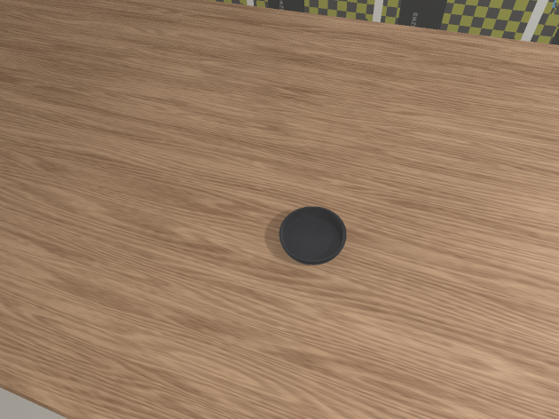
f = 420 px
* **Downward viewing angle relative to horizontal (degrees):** 53
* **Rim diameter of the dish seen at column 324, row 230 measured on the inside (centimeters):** 4.8
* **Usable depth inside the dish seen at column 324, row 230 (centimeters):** 0.9
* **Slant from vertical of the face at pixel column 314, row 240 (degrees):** 90
